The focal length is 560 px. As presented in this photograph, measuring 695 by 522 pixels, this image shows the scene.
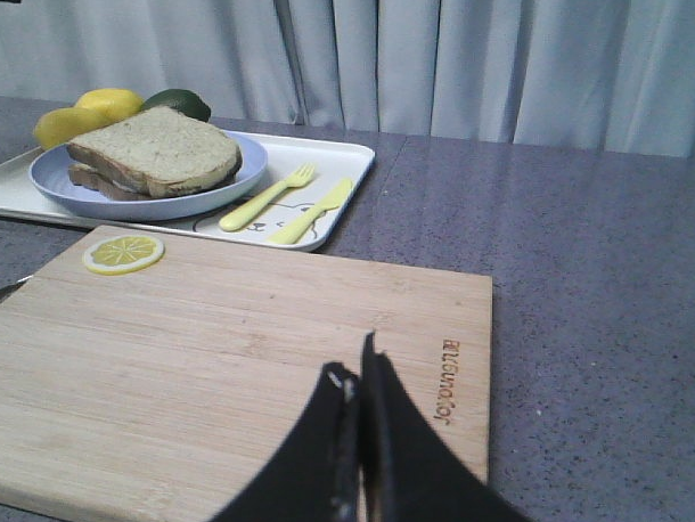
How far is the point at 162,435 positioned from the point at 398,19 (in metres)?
0.58

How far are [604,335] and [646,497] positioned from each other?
0.13 metres

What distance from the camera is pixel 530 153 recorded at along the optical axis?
28.04 inches

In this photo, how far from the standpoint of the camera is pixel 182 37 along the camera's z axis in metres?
0.78

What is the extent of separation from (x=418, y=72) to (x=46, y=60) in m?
0.56

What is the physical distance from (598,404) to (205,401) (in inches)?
8.90

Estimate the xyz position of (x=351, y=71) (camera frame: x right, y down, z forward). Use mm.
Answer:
(5, -252, 741)

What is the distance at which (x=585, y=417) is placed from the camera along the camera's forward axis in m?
0.32

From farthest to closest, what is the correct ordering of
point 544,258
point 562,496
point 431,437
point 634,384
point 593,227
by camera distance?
point 593,227
point 544,258
point 634,384
point 562,496
point 431,437

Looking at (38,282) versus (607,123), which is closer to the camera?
(38,282)

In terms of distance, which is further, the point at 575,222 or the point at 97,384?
the point at 575,222

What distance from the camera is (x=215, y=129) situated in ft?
1.81

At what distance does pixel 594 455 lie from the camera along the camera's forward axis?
30.1 cm

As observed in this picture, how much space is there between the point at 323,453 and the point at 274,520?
16mm

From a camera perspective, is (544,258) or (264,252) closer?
(264,252)

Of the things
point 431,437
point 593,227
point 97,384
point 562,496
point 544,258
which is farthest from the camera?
point 593,227

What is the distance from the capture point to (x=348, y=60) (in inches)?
28.99

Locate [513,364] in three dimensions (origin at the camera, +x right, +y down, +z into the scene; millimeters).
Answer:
(106, 66, 362)

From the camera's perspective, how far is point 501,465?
0.29m

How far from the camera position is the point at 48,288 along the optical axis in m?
0.40

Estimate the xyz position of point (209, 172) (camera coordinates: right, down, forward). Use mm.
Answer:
(-124, -79, 500)

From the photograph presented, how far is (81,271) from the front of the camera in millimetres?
420

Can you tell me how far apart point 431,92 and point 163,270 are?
1.492 feet
